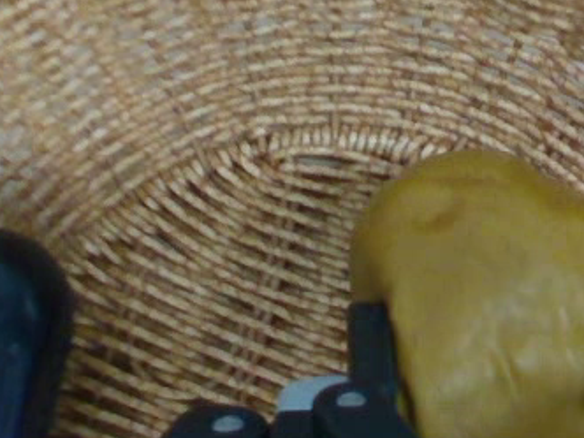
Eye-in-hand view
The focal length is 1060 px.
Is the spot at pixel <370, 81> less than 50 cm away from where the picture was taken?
Yes.

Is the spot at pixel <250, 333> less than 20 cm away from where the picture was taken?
No.

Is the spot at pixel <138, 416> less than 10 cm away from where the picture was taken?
No.

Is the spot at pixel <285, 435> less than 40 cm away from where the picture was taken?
Yes.

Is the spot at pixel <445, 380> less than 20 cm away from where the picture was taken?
Yes.

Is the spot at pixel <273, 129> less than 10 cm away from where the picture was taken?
No.

